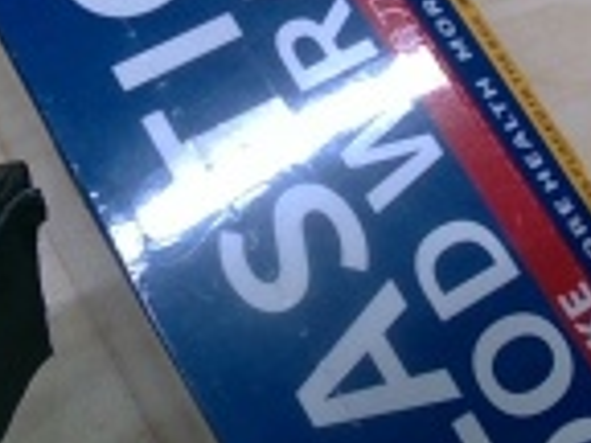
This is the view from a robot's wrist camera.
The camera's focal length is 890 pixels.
Q1. Locate the box with one point. Answer "missing" if you can't see it.
A1. column 338, row 203

Q2. Tell me the distance from the viewpoint to point column 309, row 272.
A2. 8.5cm

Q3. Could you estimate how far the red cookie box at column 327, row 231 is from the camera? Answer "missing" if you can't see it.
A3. missing

